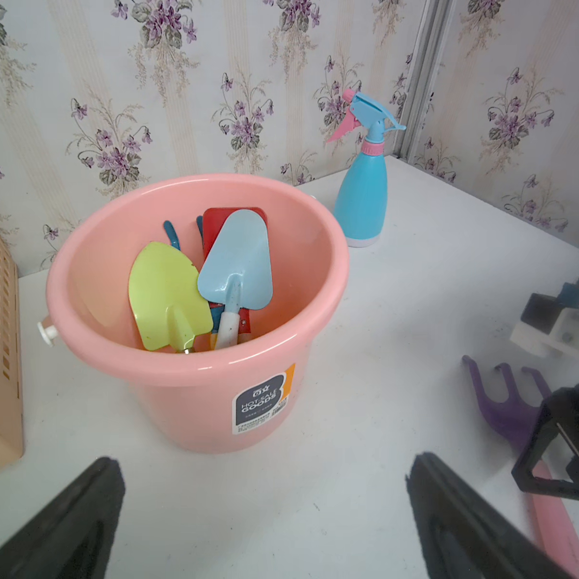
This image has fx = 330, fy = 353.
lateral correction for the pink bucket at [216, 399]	Left.
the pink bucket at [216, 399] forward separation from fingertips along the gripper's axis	10.1 centimetres.
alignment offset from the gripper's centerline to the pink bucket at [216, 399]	3.4 centimetres to the left and 7.5 centimetres down.
